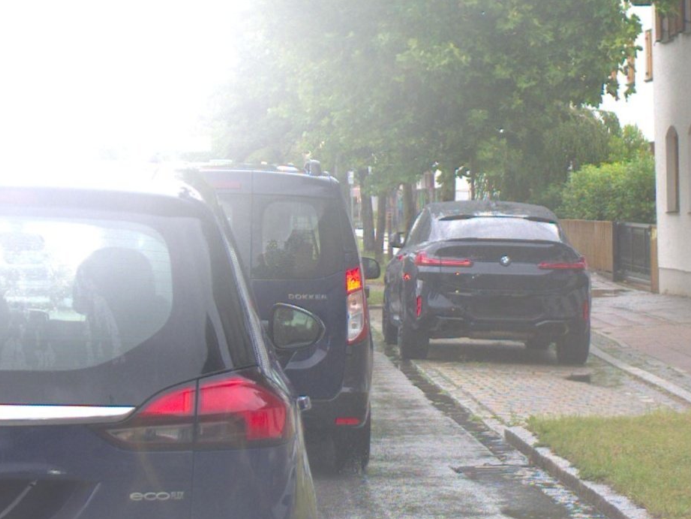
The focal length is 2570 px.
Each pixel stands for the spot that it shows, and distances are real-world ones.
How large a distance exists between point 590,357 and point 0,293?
2053cm

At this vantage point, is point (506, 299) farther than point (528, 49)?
No

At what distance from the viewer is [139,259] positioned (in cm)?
569

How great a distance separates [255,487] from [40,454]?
1.60 ft

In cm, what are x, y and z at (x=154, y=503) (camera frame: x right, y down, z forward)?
(-42, 54, 570)

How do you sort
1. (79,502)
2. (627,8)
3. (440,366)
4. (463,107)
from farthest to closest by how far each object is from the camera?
(463,107) > (627,8) > (440,366) > (79,502)

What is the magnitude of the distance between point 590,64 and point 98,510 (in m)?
31.8

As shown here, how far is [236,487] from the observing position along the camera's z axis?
19.0ft

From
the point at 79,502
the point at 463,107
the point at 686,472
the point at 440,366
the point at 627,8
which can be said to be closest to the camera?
the point at 79,502

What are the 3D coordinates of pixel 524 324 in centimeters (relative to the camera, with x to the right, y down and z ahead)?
(177, 64, 2556)

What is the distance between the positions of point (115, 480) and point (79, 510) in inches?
4.1

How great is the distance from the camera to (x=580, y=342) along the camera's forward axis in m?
26.3

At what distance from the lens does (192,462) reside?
5.78 meters

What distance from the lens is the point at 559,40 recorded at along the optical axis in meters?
36.6

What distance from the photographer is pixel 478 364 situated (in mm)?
25559

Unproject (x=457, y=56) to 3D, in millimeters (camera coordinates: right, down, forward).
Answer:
(1573, -2832, 36270)

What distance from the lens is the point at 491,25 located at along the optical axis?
37.9 meters

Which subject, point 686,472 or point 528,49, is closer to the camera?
point 686,472

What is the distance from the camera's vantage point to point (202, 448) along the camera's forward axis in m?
5.87

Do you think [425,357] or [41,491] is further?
[425,357]

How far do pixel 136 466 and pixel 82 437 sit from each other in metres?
0.14

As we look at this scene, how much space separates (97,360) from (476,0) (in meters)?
32.7

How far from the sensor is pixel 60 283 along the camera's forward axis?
18.7ft
